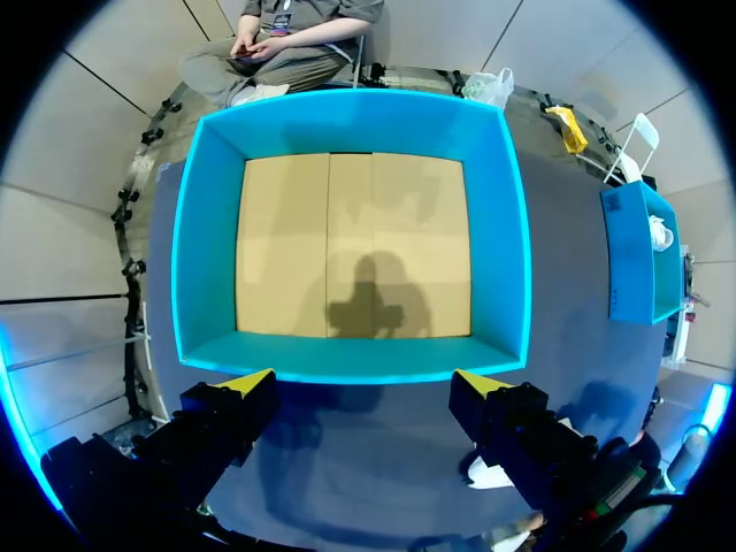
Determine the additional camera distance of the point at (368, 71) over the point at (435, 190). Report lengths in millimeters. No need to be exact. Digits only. 727
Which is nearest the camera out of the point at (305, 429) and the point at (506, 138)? point at (506, 138)
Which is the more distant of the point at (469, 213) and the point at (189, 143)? point at (189, 143)
